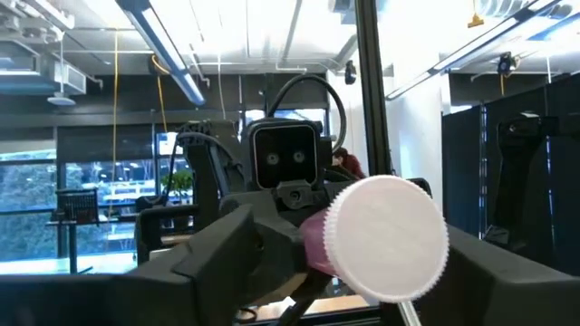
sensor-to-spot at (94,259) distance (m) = 3.64
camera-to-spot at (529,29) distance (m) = 3.15
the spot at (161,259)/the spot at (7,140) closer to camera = spot at (161,259)
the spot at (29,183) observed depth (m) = 3.84
